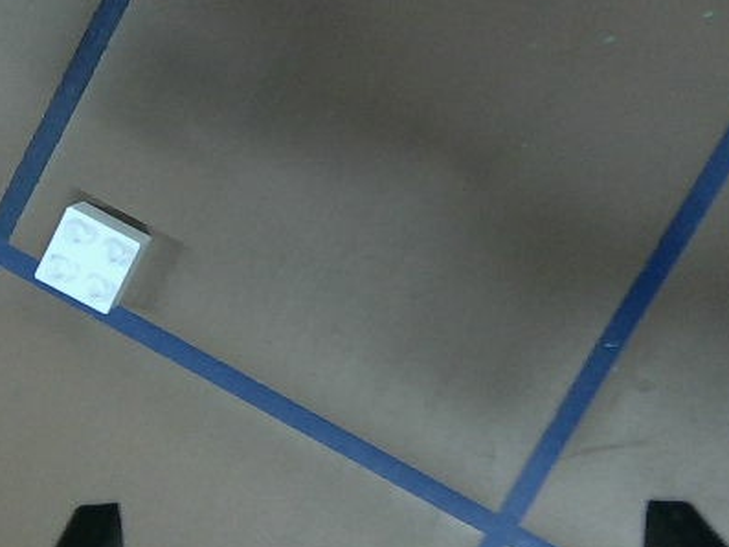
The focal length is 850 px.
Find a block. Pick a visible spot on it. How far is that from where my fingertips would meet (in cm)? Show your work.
Where the fingertips would meet: at (386, 513), depth ≈ 16.0 cm
Block: at (92, 252), depth ≈ 33.7 cm
Ahead = object depth - fingertip depth = 33.7 - 16.0 = 17.7 cm
Right of the fingertips ≈ -10.3 cm
Down from the fingertips ≈ -3.9 cm
Straight-line distance = √(ahead² + right² + down²) = √(17.7² + (-10.3)² + (-3.9)²) = 20.8 cm
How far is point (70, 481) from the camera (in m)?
0.366
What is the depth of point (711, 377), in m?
0.348
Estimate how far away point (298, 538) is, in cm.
36.4
